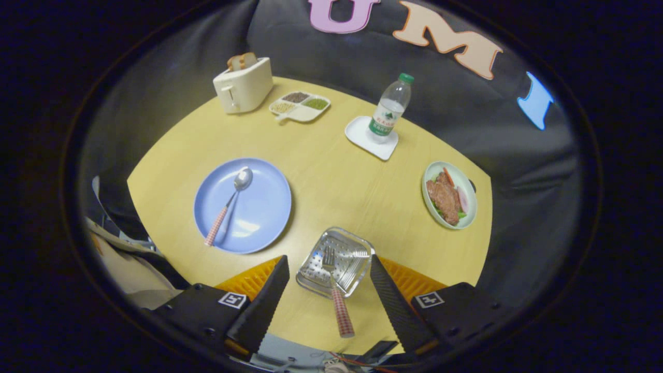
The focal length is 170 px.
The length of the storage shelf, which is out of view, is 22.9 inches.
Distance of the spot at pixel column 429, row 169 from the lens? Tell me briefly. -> The camera is 38.9 centimeters from the spot at pixel column 429, row 169.
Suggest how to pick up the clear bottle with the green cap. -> Grip it gently around the body and keep it upright so the thin plastic doesn't crush.
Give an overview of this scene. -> A light wood-toned table is set with food and tableware, including a toaster with bread, a divided dish, a bottle, a bowl of food, a plate and a foil container. Dark fabric surrounds the table, with large colourful letters hanging behind it. The jaws of a gripper reach in from the bottom of the view.
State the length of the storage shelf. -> 22.9 inches
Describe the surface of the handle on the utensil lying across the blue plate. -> The handle has a small red-and-white pattern along it.
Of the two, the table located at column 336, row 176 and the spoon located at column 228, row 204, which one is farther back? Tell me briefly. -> The table is the more distant one.
